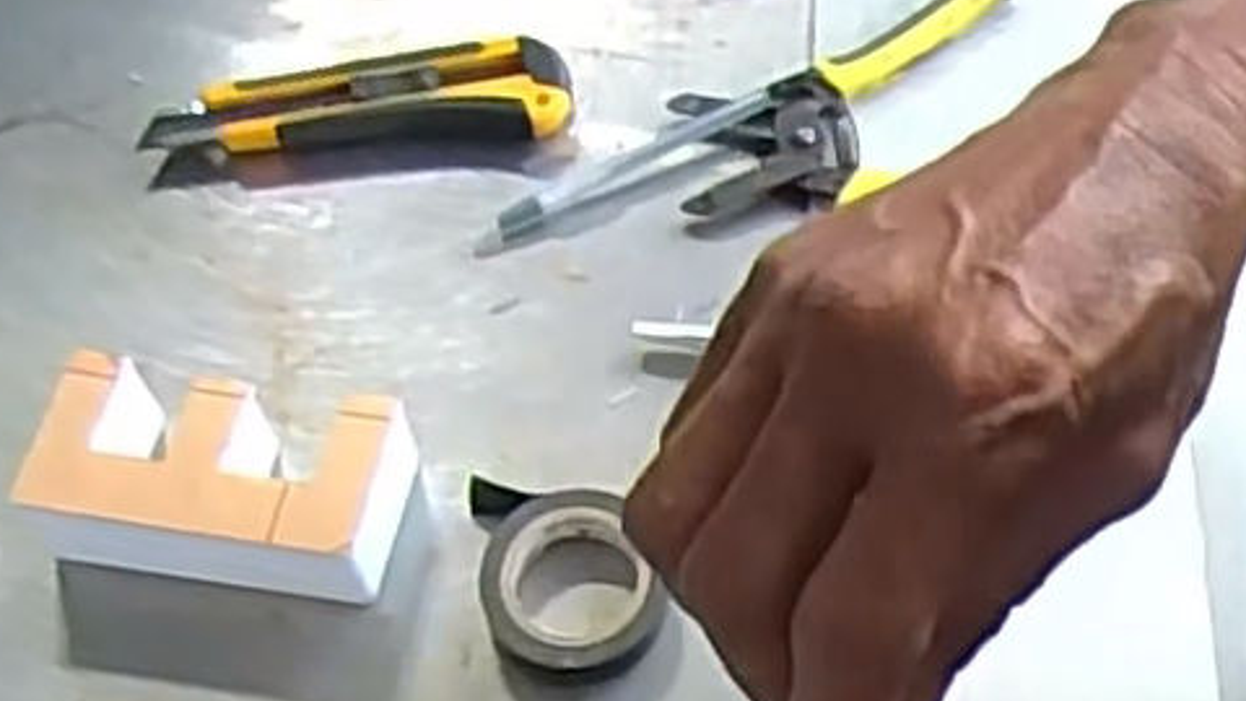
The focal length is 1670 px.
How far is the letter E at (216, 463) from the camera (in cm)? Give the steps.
Opposite edges: (26, 453), (405, 513)
Actual size ~ 12.6 cm
Size in the image = sqrt((405 - 26)**2 + (513 - 453)**2) = 384 px
Distance from the camera = focal length * actual size / size in the image = 1670 * 12.6 / 384 = 54.8 cm
